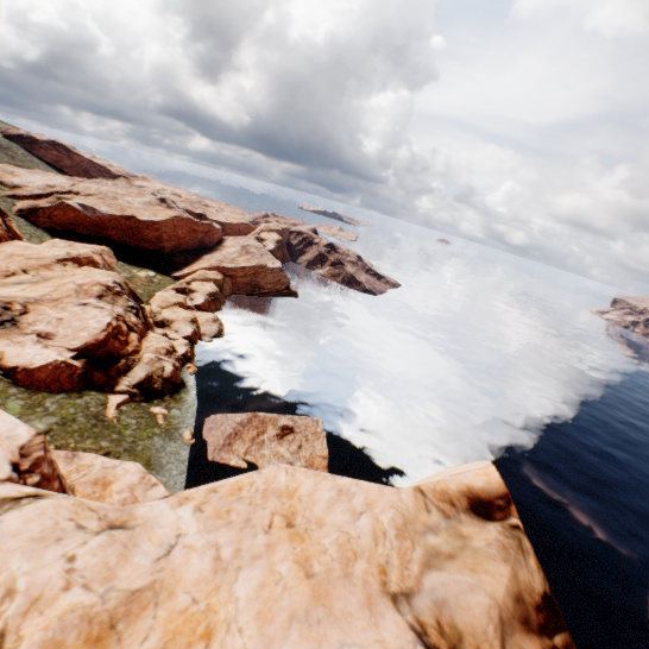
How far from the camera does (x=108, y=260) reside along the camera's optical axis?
65.2 metres

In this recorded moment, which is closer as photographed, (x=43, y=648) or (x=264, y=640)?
(x=43, y=648)

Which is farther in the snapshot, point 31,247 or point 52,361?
point 31,247

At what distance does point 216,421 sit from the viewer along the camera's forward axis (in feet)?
138

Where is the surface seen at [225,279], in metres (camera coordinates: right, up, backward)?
(-19.73, 8.97, -75.94)

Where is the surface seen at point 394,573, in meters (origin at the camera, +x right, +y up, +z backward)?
(1.78, -6.31, -10.02)

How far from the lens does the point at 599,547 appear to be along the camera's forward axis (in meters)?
40.9

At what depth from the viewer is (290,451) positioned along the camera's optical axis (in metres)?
40.9

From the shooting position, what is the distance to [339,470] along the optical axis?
1627 inches

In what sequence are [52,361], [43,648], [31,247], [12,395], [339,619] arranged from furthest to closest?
[31,247]
[52,361]
[12,395]
[339,619]
[43,648]

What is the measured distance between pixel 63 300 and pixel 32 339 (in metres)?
6.89

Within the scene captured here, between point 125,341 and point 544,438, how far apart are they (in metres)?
60.6

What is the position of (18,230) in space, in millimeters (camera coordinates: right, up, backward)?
(-45539, 14141, -56956)

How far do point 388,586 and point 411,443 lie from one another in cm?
4127

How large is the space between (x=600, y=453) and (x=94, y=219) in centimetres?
9426

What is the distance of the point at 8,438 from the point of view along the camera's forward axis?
1324 centimetres

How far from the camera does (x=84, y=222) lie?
69.7 meters

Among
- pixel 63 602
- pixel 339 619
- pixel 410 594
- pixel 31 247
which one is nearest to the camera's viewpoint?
pixel 63 602

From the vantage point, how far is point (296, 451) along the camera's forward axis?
135ft

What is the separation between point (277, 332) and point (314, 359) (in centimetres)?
998

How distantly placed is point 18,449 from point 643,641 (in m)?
46.8

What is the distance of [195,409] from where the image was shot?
44.2 m

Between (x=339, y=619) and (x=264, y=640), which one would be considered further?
(x=339, y=619)
